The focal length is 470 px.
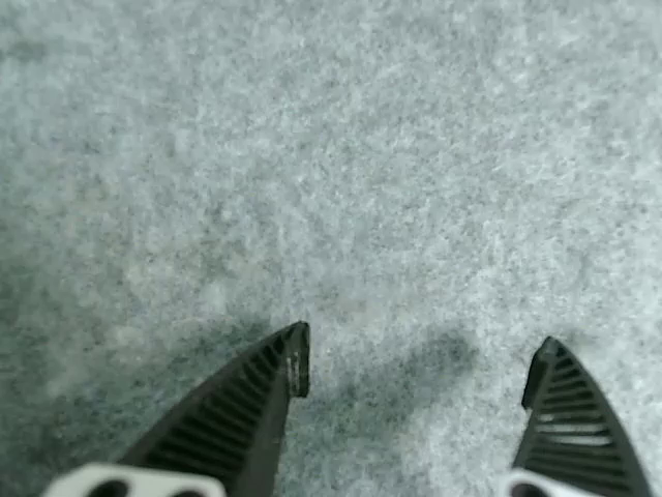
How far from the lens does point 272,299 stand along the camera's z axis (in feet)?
0.441

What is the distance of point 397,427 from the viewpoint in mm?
130

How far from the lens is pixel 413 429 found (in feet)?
0.427

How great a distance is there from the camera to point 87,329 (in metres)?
0.130

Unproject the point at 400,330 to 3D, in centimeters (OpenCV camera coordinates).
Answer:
(1.7, 2.4, 13.4)

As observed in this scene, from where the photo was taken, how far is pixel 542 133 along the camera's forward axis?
0.477 ft

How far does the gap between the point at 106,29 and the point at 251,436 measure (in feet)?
0.425

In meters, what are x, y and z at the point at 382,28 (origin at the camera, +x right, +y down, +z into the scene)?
(0.013, -0.070, 0.148)

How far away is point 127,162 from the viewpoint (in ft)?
0.450

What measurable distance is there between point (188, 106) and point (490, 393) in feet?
0.401

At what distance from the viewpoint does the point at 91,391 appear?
12.9cm

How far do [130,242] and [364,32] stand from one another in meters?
0.096

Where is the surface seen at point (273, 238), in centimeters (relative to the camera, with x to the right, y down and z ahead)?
(-2.0, -0.3, 13.7)

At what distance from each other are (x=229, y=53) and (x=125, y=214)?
5.8 centimetres

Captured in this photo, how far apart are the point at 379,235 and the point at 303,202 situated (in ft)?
0.081

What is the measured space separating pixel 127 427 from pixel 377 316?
0.246 ft

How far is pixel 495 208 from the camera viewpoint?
0.463ft

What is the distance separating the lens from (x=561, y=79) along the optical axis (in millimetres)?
149

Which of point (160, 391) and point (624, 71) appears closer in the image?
point (160, 391)
